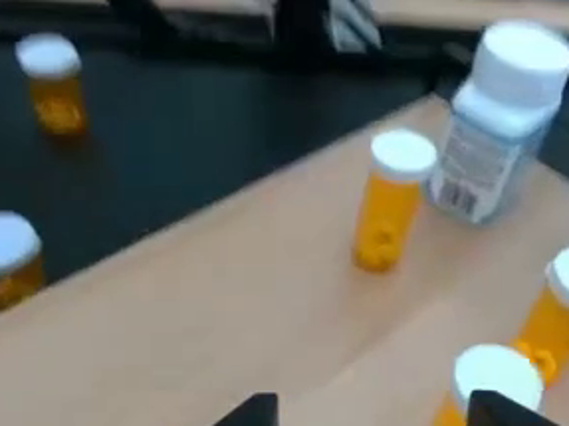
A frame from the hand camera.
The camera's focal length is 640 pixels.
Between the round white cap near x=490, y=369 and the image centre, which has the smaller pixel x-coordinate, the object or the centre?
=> the centre
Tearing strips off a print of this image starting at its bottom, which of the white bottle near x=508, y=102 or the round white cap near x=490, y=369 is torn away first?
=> the round white cap
